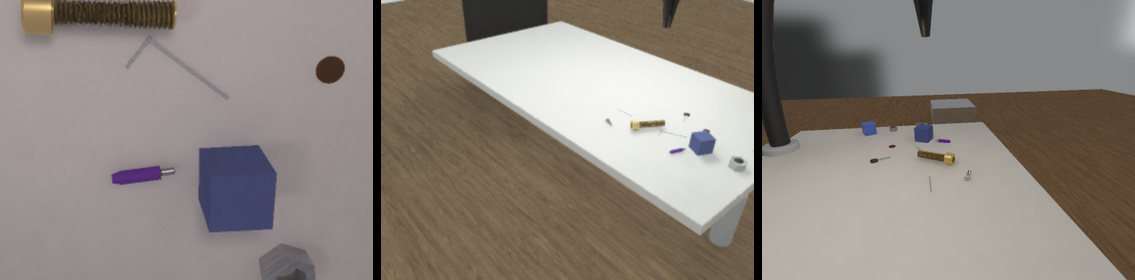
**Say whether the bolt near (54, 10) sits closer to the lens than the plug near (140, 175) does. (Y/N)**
Y

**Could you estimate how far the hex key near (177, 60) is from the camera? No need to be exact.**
0.37 meters

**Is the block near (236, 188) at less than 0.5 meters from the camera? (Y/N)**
Y

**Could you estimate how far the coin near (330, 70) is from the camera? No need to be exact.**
0.40 meters

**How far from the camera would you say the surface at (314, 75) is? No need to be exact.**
0.40 meters

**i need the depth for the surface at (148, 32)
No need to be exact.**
0.36 meters

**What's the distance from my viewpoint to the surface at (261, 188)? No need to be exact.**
0.38 meters

